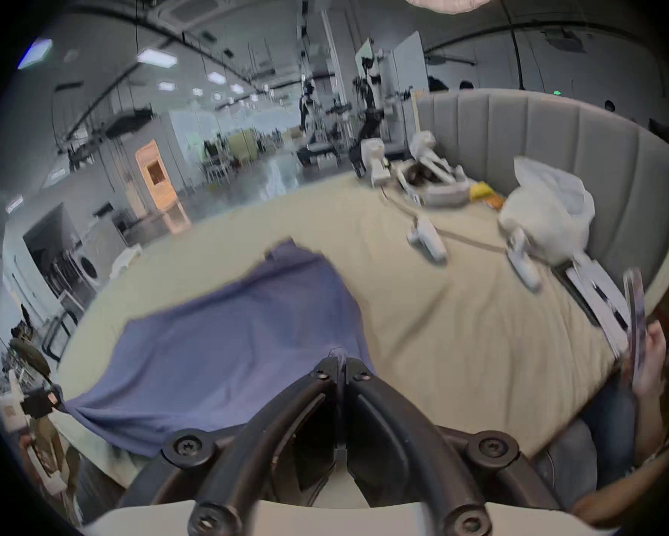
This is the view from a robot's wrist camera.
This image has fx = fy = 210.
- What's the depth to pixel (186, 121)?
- about 464.3 centimetres
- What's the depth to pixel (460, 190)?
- about 52.6 centimetres
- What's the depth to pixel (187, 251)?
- about 70.8 centimetres
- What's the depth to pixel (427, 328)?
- about 29.0 centimetres
